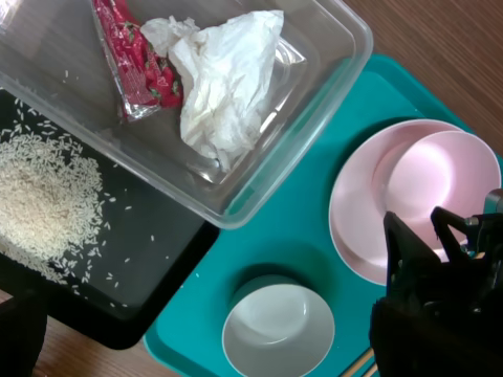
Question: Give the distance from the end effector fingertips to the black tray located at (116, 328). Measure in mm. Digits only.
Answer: 331

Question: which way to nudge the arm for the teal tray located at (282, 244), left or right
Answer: right

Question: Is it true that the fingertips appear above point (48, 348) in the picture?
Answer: yes

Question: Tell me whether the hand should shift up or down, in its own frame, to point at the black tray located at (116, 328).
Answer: down

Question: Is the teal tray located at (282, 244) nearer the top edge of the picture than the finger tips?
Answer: yes

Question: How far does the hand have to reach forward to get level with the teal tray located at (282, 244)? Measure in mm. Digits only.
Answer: 249

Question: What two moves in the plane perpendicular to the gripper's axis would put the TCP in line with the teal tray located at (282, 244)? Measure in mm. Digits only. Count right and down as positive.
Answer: [82, 154]

